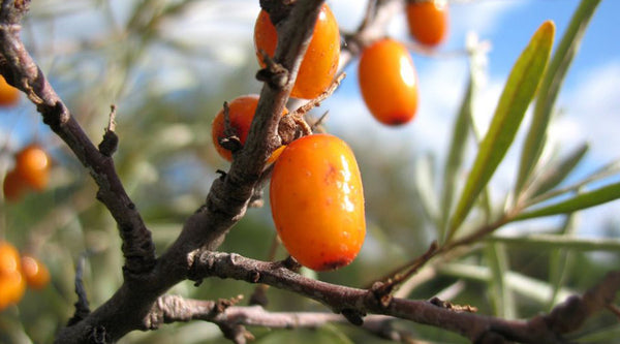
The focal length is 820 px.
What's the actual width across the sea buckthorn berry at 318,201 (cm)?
roughly 0.7 centimeters
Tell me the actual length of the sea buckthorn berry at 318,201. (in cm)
roughly 1.0 centimeters
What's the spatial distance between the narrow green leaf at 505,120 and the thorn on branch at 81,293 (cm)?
roughly 4.2 centimeters
